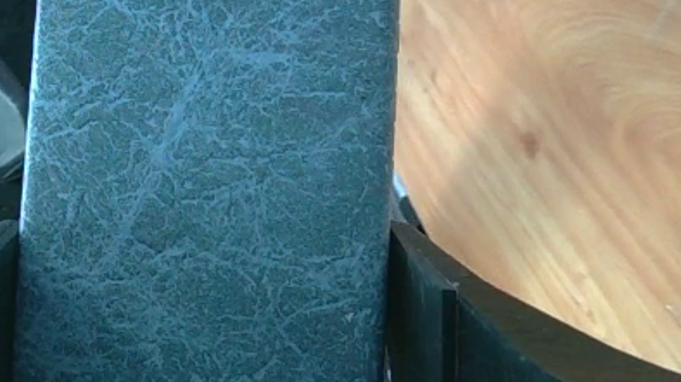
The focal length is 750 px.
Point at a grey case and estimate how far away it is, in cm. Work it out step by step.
Pixel: (197, 362)
Opposite edges: (31, 101), (393, 120)
Span in pixels = √((393 - 31)² + (120 - 101)²) = 362 px
Actual span ≈ 6.4 cm
Distance from the camera = focal length × actual span / span in pixels = 750 × 6.4 / 362 = 13.3 cm
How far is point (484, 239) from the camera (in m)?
0.451
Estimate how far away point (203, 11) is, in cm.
12.8
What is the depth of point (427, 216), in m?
0.525
